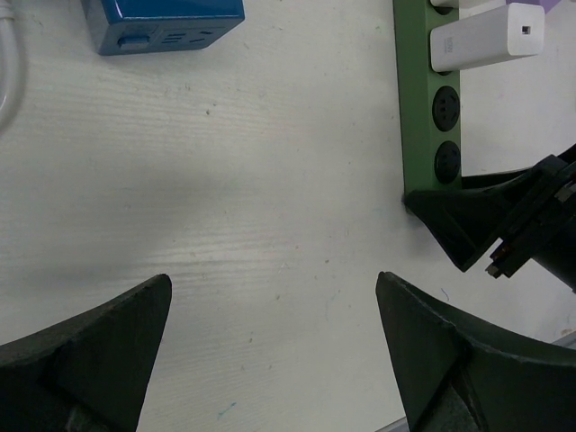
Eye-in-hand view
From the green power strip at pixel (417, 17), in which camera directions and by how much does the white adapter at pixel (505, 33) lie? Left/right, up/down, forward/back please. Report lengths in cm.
right 4.0cm, down 3.6cm and back 4.5cm

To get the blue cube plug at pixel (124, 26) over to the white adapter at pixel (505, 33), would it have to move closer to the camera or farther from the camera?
farther

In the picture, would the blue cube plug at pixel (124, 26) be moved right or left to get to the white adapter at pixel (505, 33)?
right

